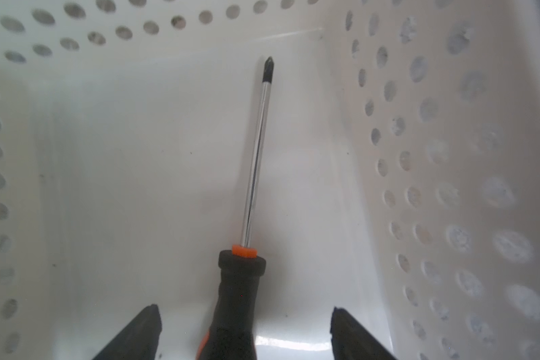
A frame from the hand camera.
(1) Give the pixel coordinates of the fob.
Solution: I don't see the fob anywhere in the frame.
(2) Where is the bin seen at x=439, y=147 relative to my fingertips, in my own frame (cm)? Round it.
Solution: Move 7 cm right, 6 cm up and 2 cm forward.
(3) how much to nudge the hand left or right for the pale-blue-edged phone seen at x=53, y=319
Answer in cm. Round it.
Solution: I can't answer that: there isn't a pale-blue-edged phone in the photo.
